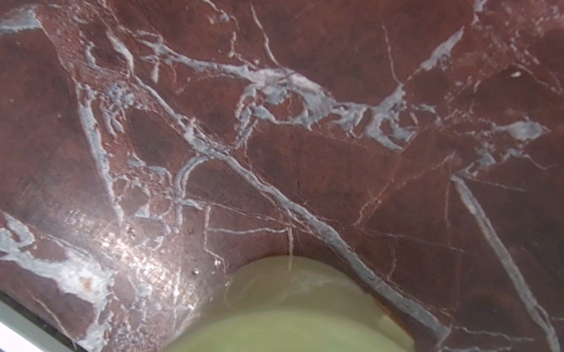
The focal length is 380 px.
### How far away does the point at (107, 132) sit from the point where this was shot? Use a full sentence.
The range from the camera to the point at (107, 132) is 0.161 metres.

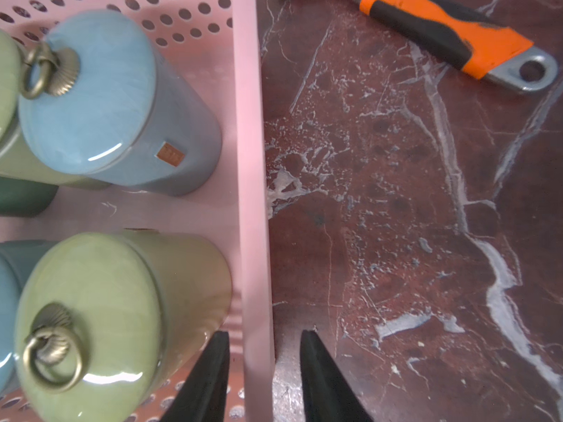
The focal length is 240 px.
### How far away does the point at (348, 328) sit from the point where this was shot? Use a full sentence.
The range from the camera to the point at (348, 328) is 0.165 metres.

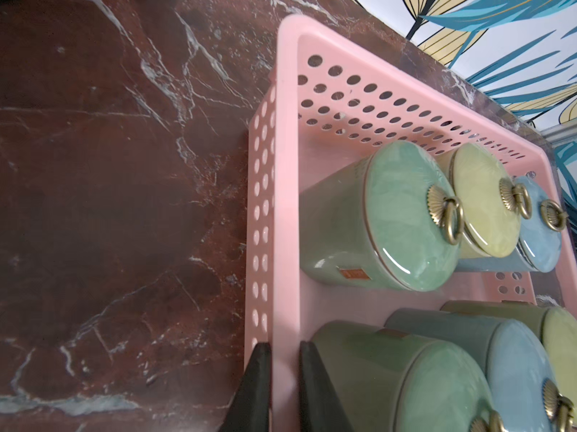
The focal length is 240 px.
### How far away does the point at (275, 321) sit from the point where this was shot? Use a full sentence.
The range from the camera to the point at (275, 321) is 0.089 metres.

